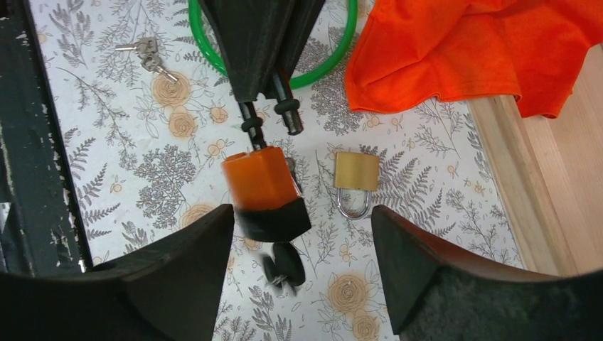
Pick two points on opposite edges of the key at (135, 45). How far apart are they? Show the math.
True size ≈ 4.1 cm
Opposite edges: (116, 45), (157, 45)
Apparent size = 157 - 116 = 41 px
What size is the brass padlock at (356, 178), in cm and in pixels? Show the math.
True size ≈ 7.3 cm
Opposite edges: (354, 219), (358, 152)
Apparent size = sqrt((358 - 354)^2 + (219 - 152)^2) = 67 px
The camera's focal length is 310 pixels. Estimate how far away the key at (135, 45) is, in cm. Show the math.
Depth = focal length * true size / apparent size = 310 * 4.1 / 41 = 31.0 cm
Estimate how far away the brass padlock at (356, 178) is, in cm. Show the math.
Depth = focal length * true size / apparent size = 310 * 7.3 / 67 = 33.8 cm
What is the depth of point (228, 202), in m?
0.321
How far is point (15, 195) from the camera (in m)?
0.291
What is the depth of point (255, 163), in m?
0.132
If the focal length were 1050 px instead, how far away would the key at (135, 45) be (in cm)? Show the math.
Depth = focal length * true size / apparent size = 1050 * 4.1 / 41 = 105.0 cm
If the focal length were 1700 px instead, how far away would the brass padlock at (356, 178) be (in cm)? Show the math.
Depth = focal length * true size / apparent size = 1700 * 7.3 / 67 = 185.2 cm
